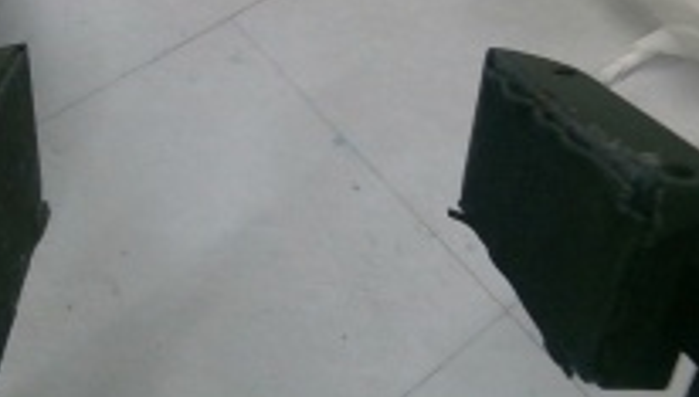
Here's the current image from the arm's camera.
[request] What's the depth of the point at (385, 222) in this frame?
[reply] 16.3 centimetres
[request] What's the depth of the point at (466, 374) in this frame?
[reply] 15.1 centimetres
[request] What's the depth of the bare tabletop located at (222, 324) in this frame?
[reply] 14.5 centimetres
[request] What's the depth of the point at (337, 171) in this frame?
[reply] 16.6 centimetres
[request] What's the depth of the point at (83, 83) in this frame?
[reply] 16.3 centimetres
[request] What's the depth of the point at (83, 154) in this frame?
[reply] 15.5 centimetres
